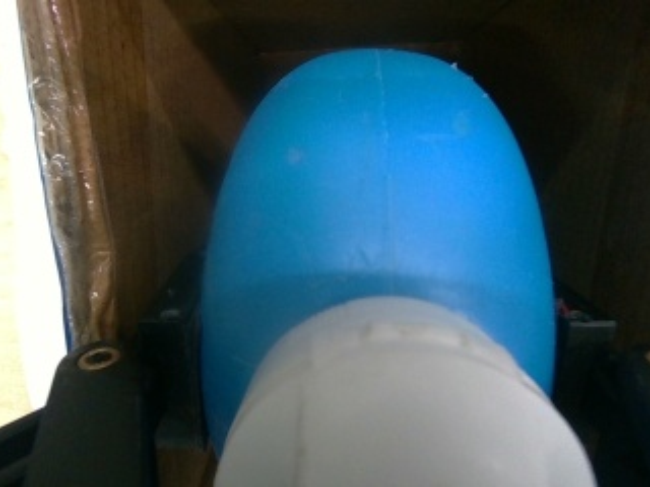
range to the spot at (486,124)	2.5 inches
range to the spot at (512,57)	5.4 inches
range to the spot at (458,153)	2.4 inches
